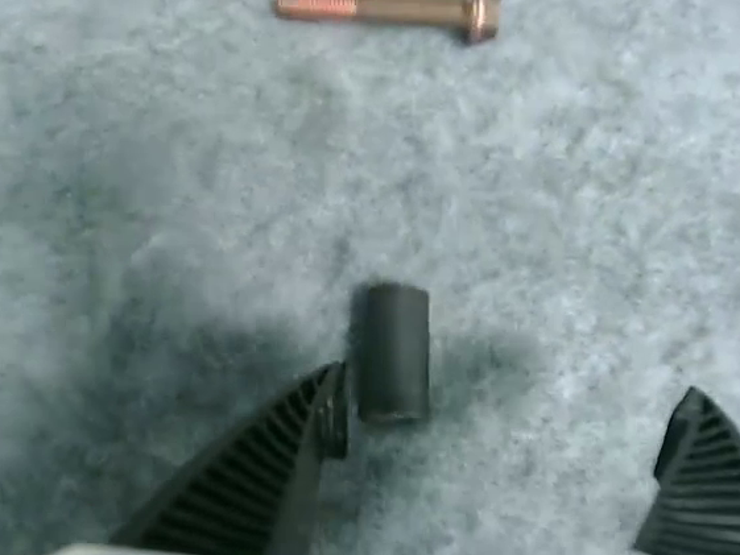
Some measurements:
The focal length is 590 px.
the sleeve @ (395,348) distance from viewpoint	6.0 inches
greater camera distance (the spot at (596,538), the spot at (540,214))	the spot at (540,214)
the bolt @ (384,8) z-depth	7.7 inches
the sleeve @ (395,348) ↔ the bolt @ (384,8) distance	4.6 inches
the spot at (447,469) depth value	5.9 inches
